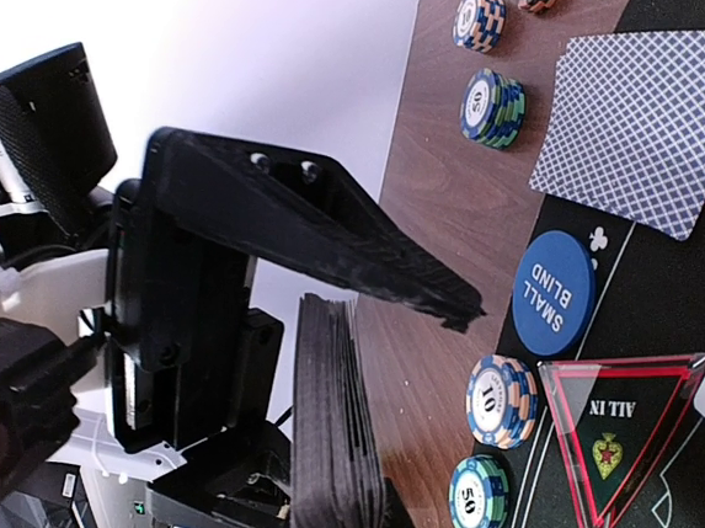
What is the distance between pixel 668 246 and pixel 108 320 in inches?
6.96

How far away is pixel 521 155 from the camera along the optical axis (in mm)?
190

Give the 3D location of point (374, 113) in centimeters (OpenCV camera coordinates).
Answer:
(2.6, -17.5, 46.7)

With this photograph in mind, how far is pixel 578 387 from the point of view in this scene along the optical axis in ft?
0.40

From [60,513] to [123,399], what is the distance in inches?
180.11

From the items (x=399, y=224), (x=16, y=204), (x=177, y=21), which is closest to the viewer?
(x=16, y=204)

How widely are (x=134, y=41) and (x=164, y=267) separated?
17.62 inches

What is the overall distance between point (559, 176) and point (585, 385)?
0.267 feet

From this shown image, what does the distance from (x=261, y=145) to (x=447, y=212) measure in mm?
183

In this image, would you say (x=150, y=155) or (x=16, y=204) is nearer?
(x=150, y=155)

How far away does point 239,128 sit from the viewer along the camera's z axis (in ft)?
1.52

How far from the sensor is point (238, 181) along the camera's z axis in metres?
0.09

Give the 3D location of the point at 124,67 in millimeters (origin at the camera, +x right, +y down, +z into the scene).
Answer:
(-270, -237, 410)

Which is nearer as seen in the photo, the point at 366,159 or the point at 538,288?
the point at 538,288

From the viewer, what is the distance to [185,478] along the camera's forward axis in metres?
0.13

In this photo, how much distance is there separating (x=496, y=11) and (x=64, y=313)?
0.26 metres

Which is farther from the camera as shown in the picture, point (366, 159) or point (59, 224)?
point (366, 159)

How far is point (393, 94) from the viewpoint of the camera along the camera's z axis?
461 millimetres

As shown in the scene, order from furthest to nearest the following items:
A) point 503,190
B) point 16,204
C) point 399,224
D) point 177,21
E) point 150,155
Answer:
point 177,21 > point 399,224 > point 503,190 > point 16,204 > point 150,155

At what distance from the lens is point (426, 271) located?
9.2 cm

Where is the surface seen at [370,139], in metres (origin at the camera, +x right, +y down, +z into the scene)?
(0.022, -0.146, 0.476)

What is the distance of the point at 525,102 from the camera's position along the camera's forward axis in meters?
0.19

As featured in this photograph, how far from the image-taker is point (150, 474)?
0.32 metres
